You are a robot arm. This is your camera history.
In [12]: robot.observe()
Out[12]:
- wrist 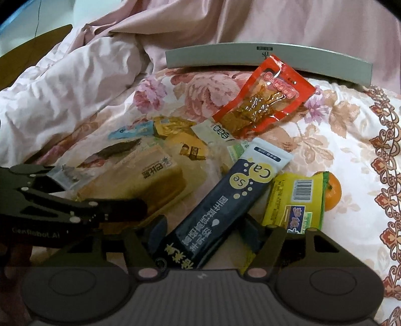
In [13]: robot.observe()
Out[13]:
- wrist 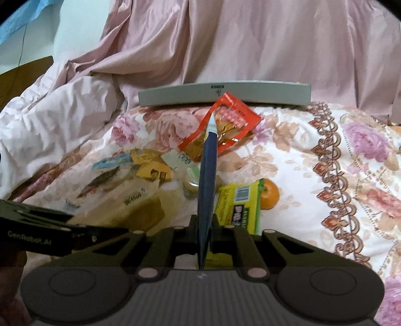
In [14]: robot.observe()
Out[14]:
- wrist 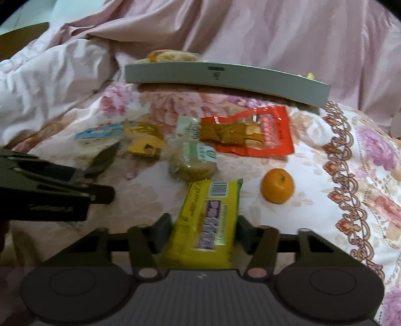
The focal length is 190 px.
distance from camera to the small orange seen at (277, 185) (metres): 0.170
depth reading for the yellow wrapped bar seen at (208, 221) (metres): 0.129
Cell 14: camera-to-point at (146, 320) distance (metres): 0.034
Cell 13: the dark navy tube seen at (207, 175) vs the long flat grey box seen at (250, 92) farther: long flat grey box
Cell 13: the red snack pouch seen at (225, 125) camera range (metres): 0.294
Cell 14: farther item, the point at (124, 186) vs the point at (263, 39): point at (263, 39)
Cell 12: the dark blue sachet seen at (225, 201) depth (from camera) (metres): 0.143
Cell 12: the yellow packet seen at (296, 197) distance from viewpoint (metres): 0.132
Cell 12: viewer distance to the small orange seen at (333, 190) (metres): 0.130
